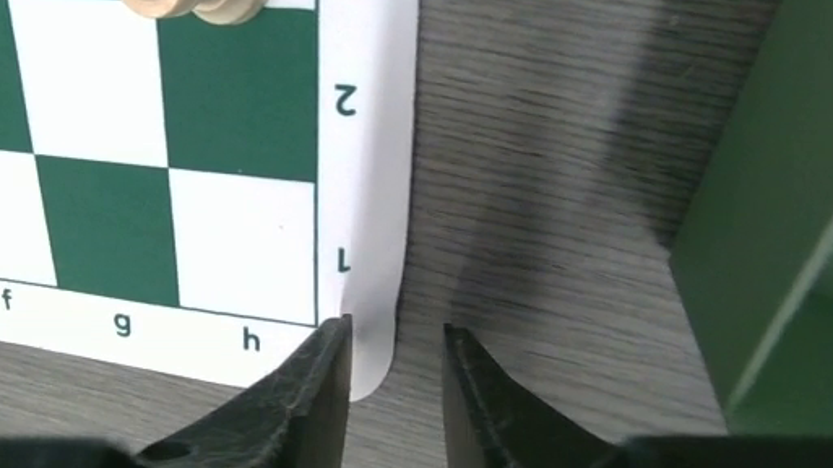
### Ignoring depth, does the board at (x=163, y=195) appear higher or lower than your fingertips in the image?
Higher.

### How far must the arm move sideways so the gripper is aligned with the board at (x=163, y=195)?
Left by 5.6 centimetres.

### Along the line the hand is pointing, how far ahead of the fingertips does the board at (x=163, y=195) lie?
~2.9 centimetres.

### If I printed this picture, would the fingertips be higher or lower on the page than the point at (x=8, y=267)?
Lower.

